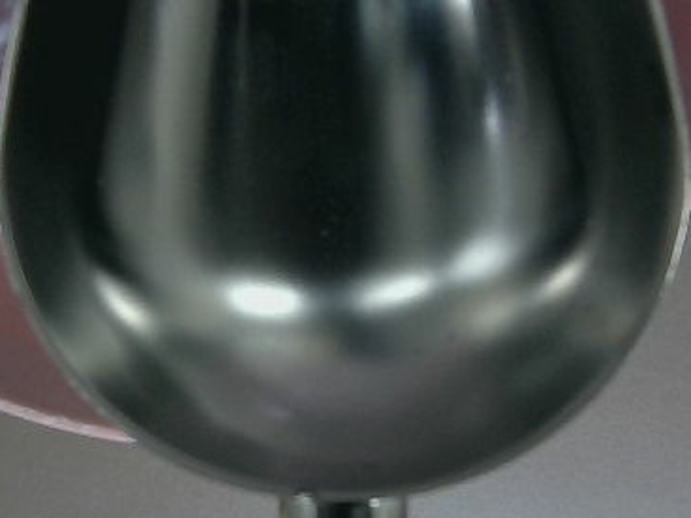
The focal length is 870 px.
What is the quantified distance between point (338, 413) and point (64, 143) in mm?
63

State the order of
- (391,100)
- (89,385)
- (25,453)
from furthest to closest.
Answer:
1. (25,453)
2. (391,100)
3. (89,385)

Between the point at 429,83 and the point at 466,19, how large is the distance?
13mm

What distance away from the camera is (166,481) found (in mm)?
302

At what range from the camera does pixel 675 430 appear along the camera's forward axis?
1.012ft

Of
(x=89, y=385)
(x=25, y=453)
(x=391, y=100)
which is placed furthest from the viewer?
(x=25, y=453)

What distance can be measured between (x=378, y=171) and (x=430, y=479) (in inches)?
2.07

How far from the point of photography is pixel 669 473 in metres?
0.316

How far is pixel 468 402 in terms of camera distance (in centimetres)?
13.6

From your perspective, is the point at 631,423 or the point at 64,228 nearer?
the point at 64,228

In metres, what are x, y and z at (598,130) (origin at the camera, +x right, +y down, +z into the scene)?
(0.041, -0.021, 0.148)

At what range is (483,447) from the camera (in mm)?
132

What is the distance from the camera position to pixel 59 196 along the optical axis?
137mm

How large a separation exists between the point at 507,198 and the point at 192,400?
0.062 metres

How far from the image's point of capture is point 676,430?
1.012ft

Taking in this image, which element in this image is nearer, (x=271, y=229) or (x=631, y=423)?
(x=271, y=229)

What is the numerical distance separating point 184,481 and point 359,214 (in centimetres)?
18.8

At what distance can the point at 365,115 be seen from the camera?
15.2cm

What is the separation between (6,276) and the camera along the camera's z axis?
0.630 feet

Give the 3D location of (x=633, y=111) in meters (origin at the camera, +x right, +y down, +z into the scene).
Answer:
(0.046, -0.023, 0.145)

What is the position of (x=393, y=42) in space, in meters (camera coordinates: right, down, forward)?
(0.008, -0.038, 0.155)

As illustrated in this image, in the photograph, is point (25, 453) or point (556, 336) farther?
point (25, 453)

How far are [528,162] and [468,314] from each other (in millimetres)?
28
